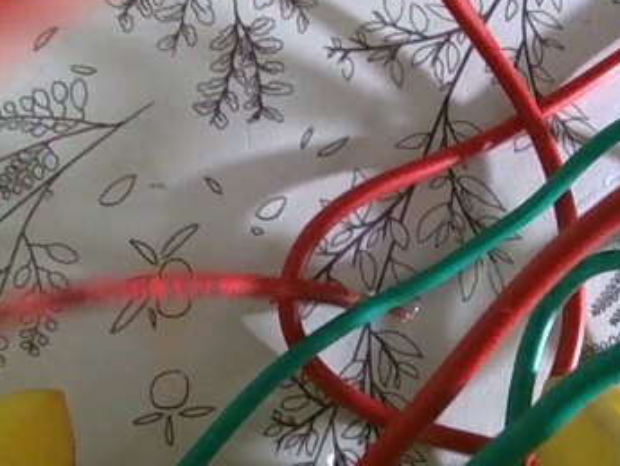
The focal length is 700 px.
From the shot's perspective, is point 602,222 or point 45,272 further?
point 45,272

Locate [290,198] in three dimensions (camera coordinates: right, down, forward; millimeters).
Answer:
(-3, -5, 110)

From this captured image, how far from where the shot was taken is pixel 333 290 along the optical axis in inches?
4.29

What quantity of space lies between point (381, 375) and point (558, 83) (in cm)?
5.7

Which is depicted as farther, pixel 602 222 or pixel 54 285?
pixel 54 285

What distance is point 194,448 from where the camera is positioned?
0.103m

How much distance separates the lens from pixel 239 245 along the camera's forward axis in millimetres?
108

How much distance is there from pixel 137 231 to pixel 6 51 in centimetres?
3.5

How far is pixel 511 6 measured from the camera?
11.9 centimetres

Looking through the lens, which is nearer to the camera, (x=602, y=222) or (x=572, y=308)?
(x=602, y=222)

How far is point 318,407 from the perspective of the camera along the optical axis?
0.107 m

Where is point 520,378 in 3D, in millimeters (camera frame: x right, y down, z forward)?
(31, 21, 108)

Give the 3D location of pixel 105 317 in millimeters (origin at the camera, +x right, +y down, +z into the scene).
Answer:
(-30, 12, 104)

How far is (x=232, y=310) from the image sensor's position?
10.7 centimetres

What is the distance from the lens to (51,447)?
90mm

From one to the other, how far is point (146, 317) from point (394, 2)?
65mm

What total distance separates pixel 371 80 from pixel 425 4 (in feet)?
0.056

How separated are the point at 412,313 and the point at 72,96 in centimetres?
6.3

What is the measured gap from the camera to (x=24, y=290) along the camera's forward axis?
0.337 ft

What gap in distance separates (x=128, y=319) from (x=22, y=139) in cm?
3.2

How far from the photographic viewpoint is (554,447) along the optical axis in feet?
0.300
